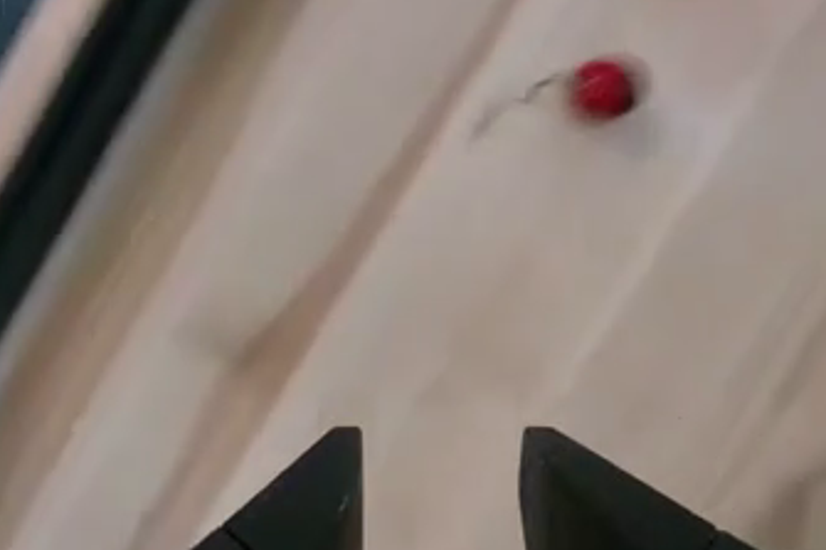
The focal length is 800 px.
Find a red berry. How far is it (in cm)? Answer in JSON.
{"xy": [605, 80], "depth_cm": 26.3}
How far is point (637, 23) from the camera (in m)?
0.274
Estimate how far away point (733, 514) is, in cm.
29.0
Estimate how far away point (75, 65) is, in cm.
25.9
